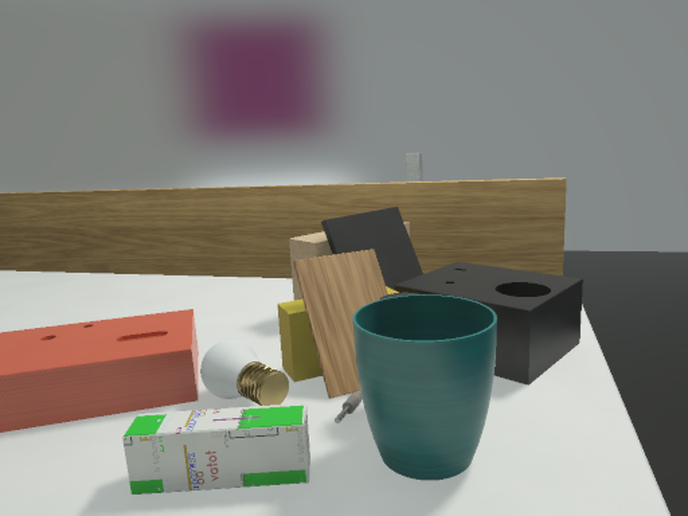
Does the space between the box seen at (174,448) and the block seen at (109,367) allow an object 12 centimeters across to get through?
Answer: Nope.
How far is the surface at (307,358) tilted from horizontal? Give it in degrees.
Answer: Approx. 90°.
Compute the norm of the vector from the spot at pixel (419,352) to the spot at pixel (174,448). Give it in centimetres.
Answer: Approx. 14 centimeters.
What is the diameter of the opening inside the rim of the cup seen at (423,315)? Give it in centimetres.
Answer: Approx. 8 centimeters.
